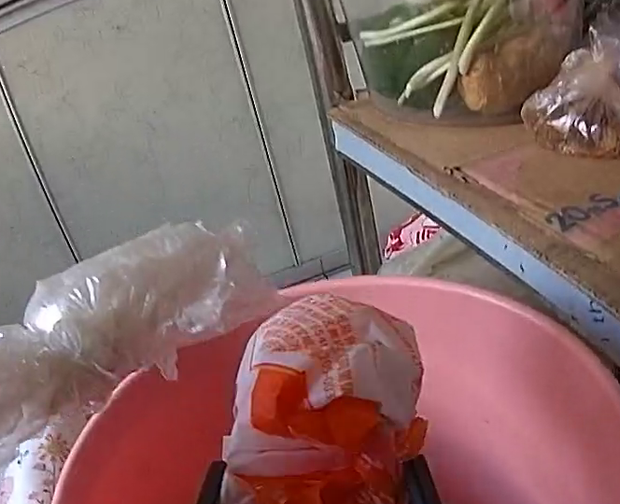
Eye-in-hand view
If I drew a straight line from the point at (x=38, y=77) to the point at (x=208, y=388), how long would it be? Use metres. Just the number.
0.783
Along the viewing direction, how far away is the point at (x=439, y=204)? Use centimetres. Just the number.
38.9
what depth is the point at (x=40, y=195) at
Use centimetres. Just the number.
92.2
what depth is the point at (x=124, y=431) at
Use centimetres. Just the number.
23.5
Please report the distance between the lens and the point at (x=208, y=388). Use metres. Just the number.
0.268
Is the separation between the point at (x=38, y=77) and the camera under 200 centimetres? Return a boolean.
True
